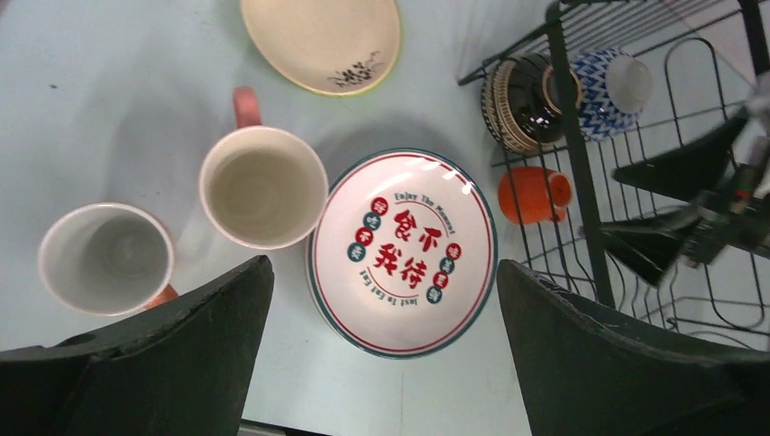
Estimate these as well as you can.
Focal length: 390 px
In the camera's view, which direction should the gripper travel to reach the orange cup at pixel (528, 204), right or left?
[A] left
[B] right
[B]
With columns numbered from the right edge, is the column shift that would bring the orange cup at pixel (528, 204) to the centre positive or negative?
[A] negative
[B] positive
[B]
